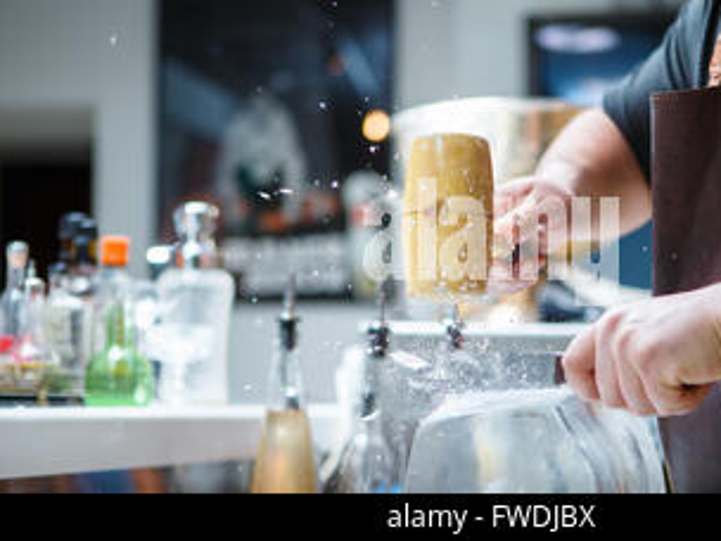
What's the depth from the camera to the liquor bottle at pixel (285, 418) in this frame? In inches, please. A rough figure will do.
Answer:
53
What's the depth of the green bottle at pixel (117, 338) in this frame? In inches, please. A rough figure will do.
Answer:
66
